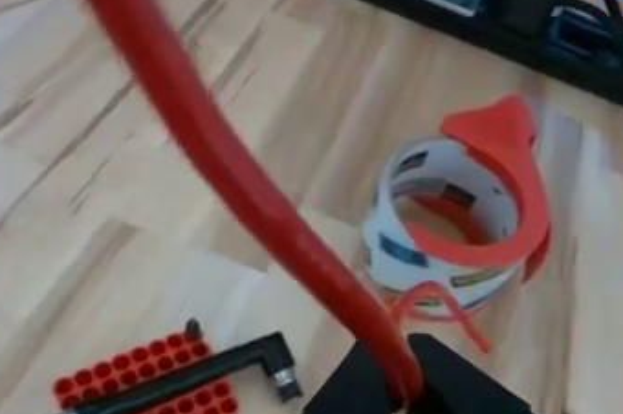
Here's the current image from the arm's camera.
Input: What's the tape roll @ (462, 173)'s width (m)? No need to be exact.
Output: ~0.09 m.
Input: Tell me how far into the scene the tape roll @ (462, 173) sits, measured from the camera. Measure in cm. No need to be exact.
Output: ~33 cm.
